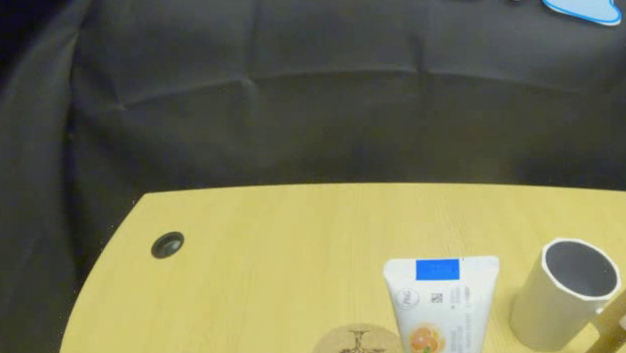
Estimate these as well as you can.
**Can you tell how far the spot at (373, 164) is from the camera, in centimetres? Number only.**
69.7

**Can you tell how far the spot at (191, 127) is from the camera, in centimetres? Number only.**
73.9

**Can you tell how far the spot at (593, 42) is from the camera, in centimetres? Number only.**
43.7

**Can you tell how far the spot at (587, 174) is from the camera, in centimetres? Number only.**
58.0

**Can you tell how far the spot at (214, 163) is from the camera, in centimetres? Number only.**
77.2

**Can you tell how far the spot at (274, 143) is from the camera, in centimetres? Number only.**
71.9

